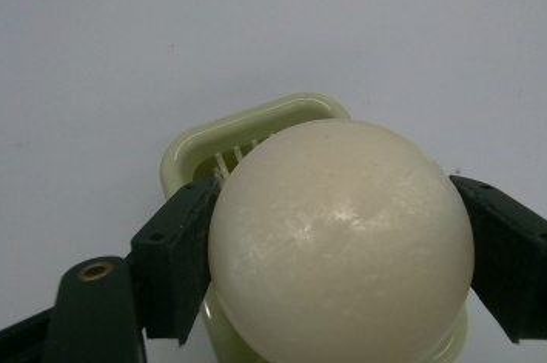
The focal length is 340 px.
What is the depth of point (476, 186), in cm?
8.8
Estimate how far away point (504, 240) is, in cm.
7.4
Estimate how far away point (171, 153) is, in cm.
13.9
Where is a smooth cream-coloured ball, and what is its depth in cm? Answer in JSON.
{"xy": [341, 251], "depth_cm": 6.8}
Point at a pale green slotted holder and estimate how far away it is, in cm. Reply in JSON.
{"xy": [205, 153], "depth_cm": 14.6}
